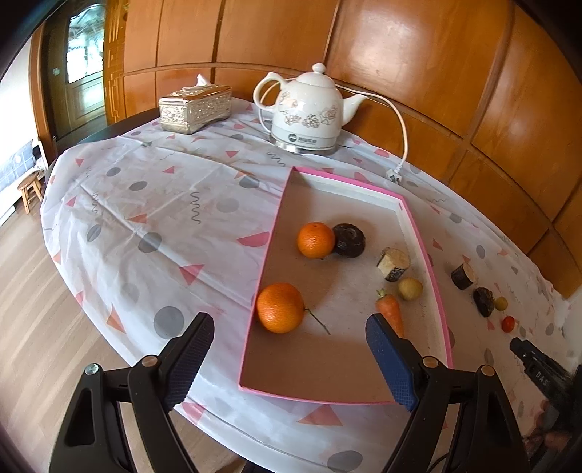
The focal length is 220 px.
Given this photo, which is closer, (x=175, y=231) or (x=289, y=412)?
(x=289, y=412)

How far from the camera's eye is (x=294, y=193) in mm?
313

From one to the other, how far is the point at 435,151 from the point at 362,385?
1.716 feet

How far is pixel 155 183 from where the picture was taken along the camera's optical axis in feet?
0.959

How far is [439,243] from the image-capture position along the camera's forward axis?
319 mm

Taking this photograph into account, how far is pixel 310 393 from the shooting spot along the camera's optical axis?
15.0 cm

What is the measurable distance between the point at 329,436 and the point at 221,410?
0.291 feet

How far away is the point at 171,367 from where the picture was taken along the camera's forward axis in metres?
0.065

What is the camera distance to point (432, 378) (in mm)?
58

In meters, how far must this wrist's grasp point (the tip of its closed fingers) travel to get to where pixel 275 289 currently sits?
0.039

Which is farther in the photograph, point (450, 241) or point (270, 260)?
point (450, 241)

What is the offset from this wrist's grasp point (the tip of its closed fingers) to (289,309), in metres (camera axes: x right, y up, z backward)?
(0.000, -0.006, -0.028)

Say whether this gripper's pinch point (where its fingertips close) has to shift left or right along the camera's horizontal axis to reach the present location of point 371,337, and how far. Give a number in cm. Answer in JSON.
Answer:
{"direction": "right", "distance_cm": 4.2}

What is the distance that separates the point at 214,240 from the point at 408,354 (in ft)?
0.711

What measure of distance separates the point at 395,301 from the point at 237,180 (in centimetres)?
26.8

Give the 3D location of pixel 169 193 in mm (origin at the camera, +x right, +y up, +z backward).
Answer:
(-173, 86, -281)

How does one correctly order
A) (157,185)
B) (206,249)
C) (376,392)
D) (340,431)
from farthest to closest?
1. (157,185)
2. (206,249)
3. (376,392)
4. (340,431)

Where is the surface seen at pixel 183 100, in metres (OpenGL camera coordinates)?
(-0.232, 0.336, -0.367)

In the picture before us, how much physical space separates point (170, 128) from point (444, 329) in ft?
2.110

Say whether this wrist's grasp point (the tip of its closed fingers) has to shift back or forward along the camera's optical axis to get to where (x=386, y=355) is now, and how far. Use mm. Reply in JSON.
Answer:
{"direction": "back", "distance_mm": 47}

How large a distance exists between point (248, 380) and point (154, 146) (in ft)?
1.555

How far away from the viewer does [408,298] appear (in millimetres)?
219

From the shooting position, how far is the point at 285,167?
36.0 cm

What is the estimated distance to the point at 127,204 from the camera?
9.88 inches

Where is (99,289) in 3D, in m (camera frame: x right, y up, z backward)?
(-0.212, -0.040, -0.180)

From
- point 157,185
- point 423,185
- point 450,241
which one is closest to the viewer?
point 157,185

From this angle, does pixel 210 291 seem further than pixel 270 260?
No
